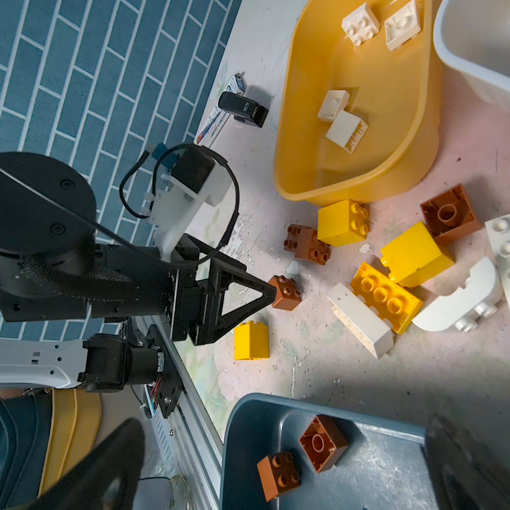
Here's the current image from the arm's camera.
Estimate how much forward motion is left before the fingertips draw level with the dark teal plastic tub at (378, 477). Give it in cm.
The axial distance from the jaws to the dark teal plastic tub at (378, 477) is 7.6 cm.
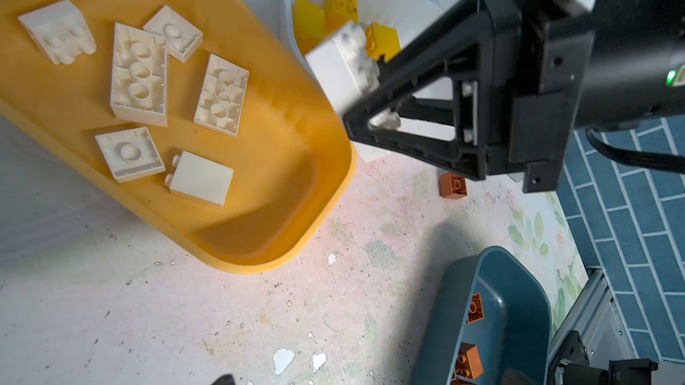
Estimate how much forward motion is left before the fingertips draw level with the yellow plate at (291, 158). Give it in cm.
The axial distance from the jaws to the yellow plate at (291, 158) is 22.1 cm.
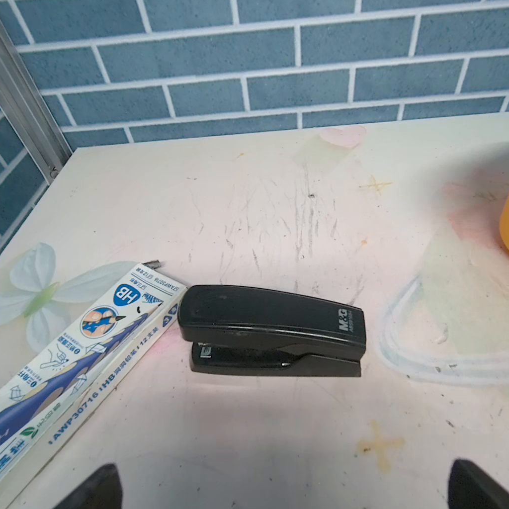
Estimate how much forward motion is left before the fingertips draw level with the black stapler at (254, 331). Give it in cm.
The axial distance from the jaws to the black stapler at (254, 331) is 8.2 cm.
